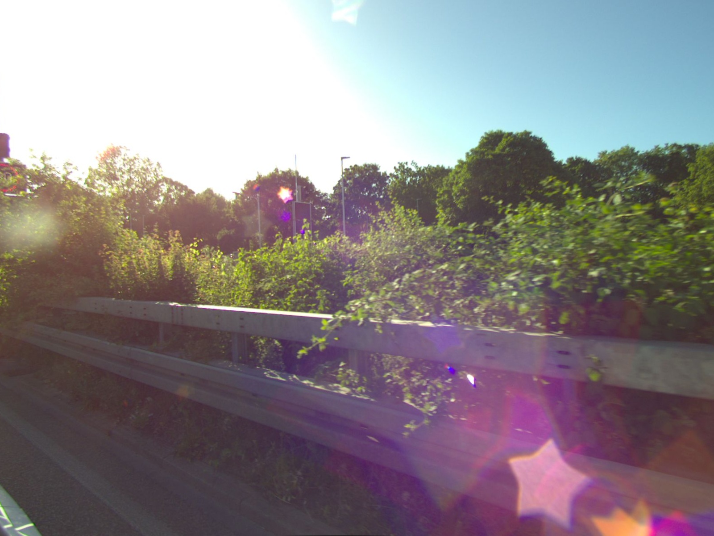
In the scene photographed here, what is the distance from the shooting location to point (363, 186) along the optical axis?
70182 millimetres

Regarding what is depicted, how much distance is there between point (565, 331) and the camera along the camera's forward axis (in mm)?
2145

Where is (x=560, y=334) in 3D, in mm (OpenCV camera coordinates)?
(935, 298, 2085)

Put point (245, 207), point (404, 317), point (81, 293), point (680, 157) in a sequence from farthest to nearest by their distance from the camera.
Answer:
point (680, 157), point (245, 207), point (81, 293), point (404, 317)

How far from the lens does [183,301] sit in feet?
16.1

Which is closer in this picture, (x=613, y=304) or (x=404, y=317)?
(x=613, y=304)

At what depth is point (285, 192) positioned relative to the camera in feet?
225

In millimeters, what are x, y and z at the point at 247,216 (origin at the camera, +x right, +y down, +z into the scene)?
(-16783, -7694, 67544)

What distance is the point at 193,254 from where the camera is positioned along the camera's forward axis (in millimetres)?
8970

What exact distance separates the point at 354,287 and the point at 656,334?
327 centimetres

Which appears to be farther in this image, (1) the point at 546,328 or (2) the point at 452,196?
(2) the point at 452,196

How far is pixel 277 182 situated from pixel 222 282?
66060 millimetres

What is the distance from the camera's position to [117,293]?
18.2 ft

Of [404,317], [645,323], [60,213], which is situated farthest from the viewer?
[60,213]

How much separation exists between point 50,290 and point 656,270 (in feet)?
23.9

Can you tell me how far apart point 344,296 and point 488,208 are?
39037 millimetres

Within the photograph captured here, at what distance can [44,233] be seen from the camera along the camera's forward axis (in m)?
7.26

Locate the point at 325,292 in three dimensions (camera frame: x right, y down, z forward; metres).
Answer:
(-0.30, 0.23, 4.21)

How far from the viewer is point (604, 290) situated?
1.99 m

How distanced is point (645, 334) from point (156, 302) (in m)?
4.45

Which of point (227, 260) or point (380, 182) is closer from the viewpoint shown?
point (227, 260)

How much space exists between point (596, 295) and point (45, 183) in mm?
8140

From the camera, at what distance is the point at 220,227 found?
71642 millimetres
